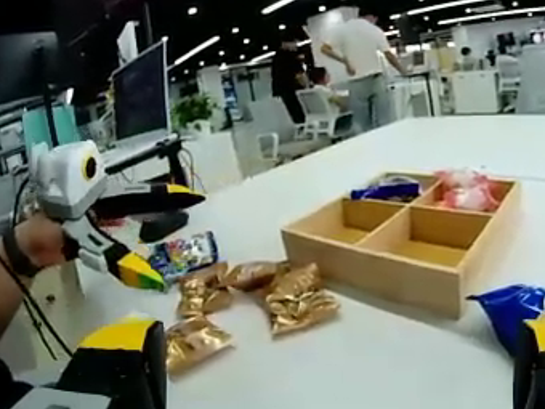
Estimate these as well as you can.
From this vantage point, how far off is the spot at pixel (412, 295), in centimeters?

25.6 cm

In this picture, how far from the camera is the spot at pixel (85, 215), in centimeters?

33.4 cm

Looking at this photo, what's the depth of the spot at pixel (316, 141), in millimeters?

3445 mm

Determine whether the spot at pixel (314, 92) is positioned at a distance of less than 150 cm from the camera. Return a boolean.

False

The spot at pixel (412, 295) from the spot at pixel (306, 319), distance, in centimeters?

9.2 cm

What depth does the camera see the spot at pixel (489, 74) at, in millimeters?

4180 mm

